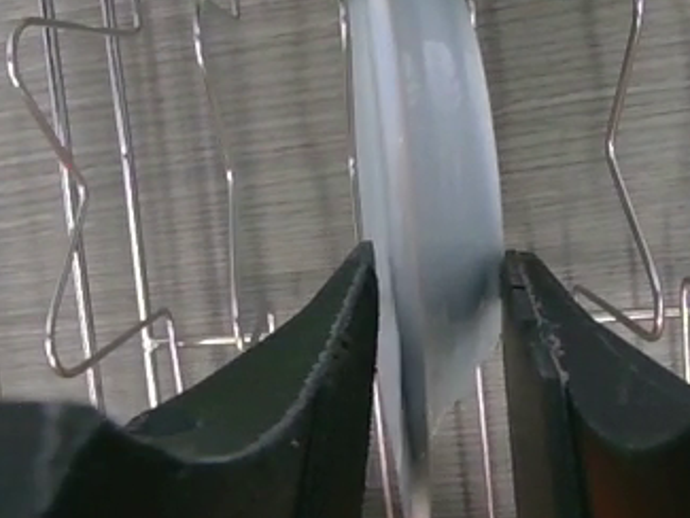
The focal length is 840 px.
(1) The spot at (x=15, y=1) or the spot at (x=298, y=446), farther from camera?
Solution: spot at (x=15, y=1)
(2) Is it the spot at (x=194, y=13) or the spot at (x=387, y=56) that's farther from the camera?
Solution: spot at (x=194, y=13)
(3) Camera distance of the spot at (x=621, y=302), in cm?
Solution: 26
(4) Taking the spot at (x=544, y=304) as the reference, how far behind it is the spot at (x=334, y=230) in depth, in cm?
Solution: 16
